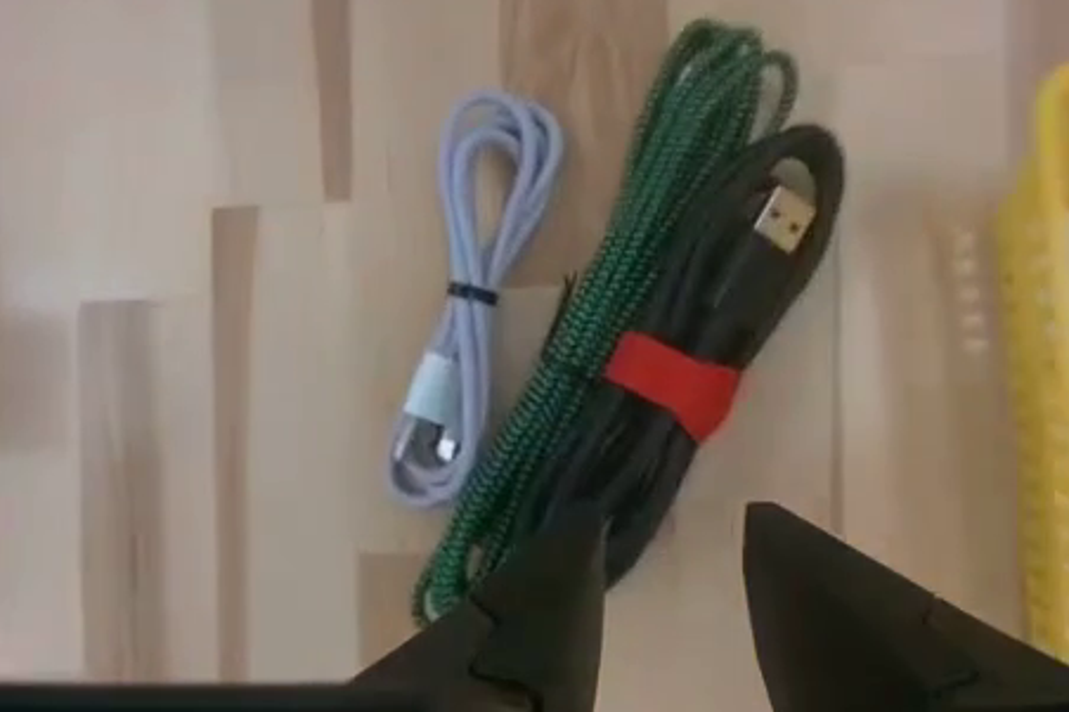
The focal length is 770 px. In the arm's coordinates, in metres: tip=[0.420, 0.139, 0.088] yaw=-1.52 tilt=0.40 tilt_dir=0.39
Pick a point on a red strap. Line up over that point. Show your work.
Red strap: at (670, 382)
Where the gripper would land: (695, 478)
Offset right in the image ≈ -0.006 m
Offset up in the image ≈ 0.024 m
Image right, in the arm's axes = (cos(yaw), sin(yaw)) = (cos(-1.52), sin(-1.52)) = (0.051, -0.999)
Image up, in the arm's axes = (-sin(yaw), cos(yaw)) = (0.999, 0.051)
Move = offset right × image right + offset up × image up = -0.006 × (0.051, -0.999) + 0.024 × (0.999, 0.051) = (0.024, 0.007) m
Goal = tip + move = (0.420, 0.139) + (0.024, 0.007) = (0.444, 0.146) m
Length of the move = √(0.024² + 0.007²) = 0.025 m
Lined up before the move (within 0.02 m)? 0.025 ≥ 0.02, so no
